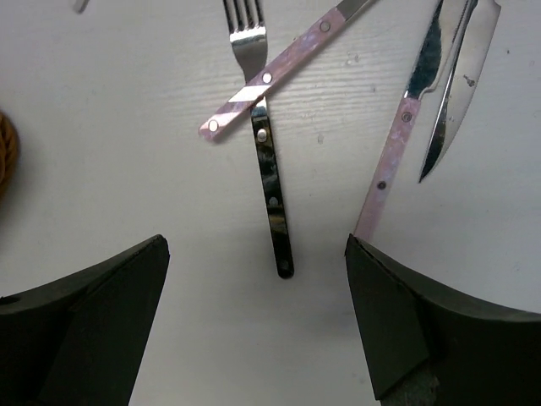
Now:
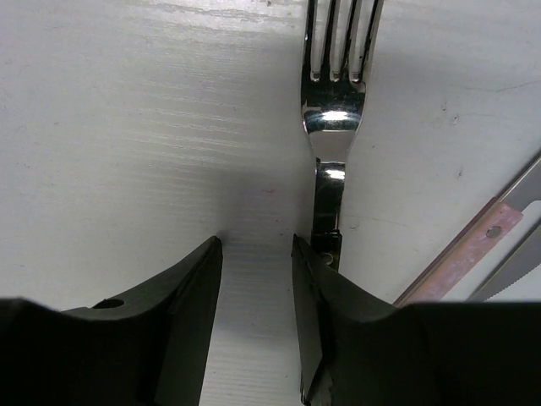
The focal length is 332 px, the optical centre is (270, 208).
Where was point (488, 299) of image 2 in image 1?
[430, 173]
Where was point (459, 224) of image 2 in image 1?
[387, 121]
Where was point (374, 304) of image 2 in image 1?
on the gripper
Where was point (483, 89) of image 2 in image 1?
[366, 38]
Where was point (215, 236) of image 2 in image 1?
moved
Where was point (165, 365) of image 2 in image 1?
on the gripper
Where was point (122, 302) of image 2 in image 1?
on the gripper
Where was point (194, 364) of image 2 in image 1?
on the gripper
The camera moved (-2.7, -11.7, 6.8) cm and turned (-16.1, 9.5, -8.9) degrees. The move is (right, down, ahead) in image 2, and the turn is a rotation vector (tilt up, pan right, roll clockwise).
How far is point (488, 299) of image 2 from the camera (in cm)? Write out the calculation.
Same point in image 1: (430, 173)
Lens distortion: small
With the camera's turn undone = (430, 173) rotated by (16.1, -9.5, 8.9) degrees = (384, 101)
Disparity in y = 101 - 299 = -198 px
Pixels from centre = 101 - 208 = -107 px
Depth = (focal length * move down - pixels from centre * move ahead) / disparity = (332 * (-11.7) - (-107) * 6.8) / (-198) = (-3884.4 - (-727.6)) / (-198) = -3156.8 / (-198) = 15.9 cm
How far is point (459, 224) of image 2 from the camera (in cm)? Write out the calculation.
Same point in image 1: (387, 121)
Lens distortion: small
With the camera's turn undone = (387, 121) rotated by (16.1, -9.5, 8.9) degrees = (357, 35)
Disparity in y = 35 - 224 = -189 px
Pixels from centre = 35 - 208 = -173 px
Depth = (focal length * move down - pixels from centre * move ahead) / disparity = (332 * (-11.7) - (-173) * 6.8) / (-189) = (-3884.4 - (-1176.4)) / (-189) = -2708 / (-189) = 14.3 cm
